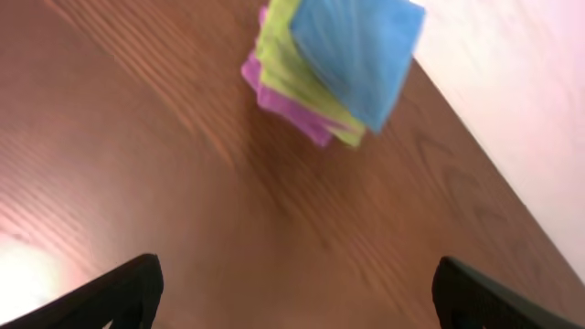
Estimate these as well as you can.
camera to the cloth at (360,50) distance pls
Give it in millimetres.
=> about 305 millimetres
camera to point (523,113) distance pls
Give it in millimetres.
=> about 503 millimetres
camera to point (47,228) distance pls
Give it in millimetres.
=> about 288 millimetres
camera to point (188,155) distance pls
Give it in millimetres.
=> about 348 millimetres
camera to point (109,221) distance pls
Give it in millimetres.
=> about 310 millimetres
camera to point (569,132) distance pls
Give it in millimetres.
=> about 487 millimetres
